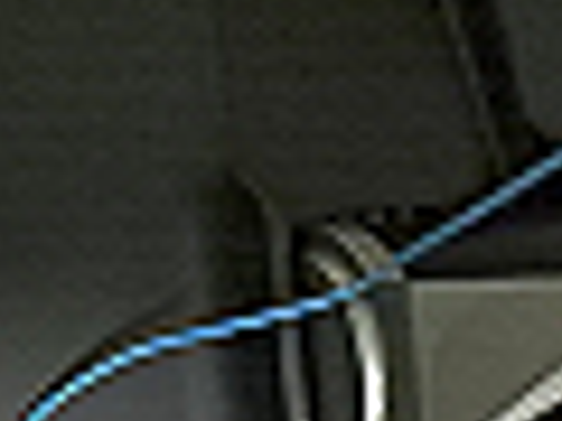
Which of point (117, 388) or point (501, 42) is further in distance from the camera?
point (501, 42)

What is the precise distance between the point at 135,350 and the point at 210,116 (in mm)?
129

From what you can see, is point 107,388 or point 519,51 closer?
point 107,388

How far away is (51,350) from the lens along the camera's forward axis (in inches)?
15.55

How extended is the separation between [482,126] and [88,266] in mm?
276

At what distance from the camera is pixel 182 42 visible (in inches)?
17.79

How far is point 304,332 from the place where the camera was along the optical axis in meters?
0.396

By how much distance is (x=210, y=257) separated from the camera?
0.426 metres

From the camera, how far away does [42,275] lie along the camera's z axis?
40.1 centimetres

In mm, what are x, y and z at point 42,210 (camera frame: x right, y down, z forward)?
(-118, 0, 408)

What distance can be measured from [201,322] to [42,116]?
0.429 ft

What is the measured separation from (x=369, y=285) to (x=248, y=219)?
3.11 inches

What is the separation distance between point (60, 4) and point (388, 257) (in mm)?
212

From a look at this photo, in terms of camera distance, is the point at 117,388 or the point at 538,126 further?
the point at 538,126

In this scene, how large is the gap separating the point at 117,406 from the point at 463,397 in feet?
0.520

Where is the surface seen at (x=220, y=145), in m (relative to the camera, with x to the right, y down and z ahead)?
(-0.033, -0.035, 0.445)

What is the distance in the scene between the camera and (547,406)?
12.72 inches

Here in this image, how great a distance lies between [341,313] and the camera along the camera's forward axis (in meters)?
0.380

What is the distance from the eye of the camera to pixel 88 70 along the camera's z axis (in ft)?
1.414

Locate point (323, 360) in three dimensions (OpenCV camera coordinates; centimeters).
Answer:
(1.7, 6.6, 38.8)

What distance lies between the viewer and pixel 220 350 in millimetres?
416
